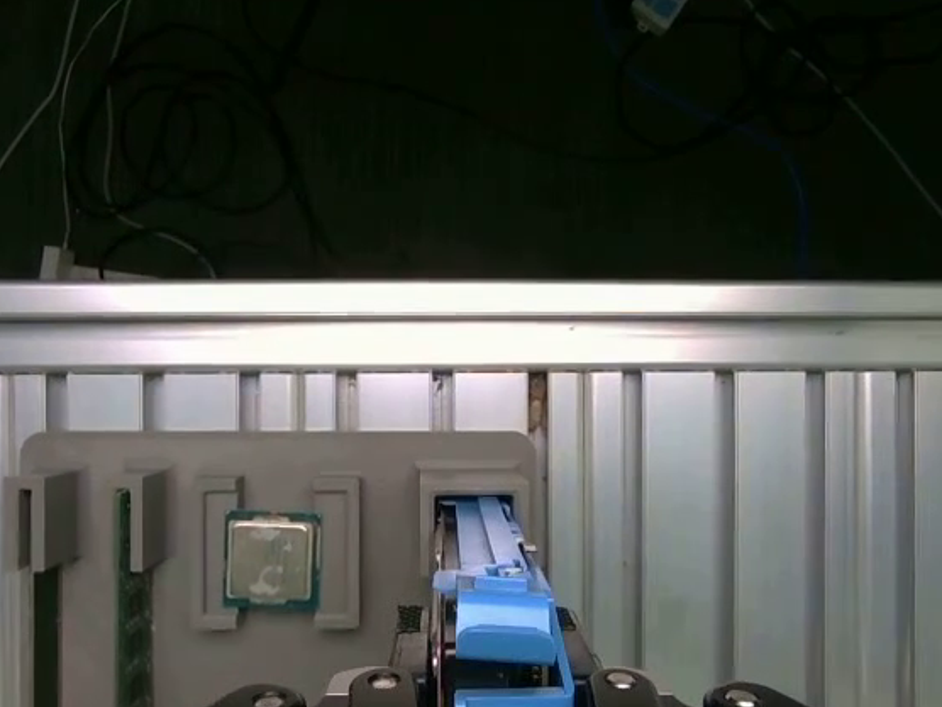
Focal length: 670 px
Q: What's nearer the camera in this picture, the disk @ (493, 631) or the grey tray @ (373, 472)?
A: disk
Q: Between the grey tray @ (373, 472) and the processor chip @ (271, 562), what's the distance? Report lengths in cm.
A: 5
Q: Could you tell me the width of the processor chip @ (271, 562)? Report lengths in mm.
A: 36
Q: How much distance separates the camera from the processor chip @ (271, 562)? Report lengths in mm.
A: 256
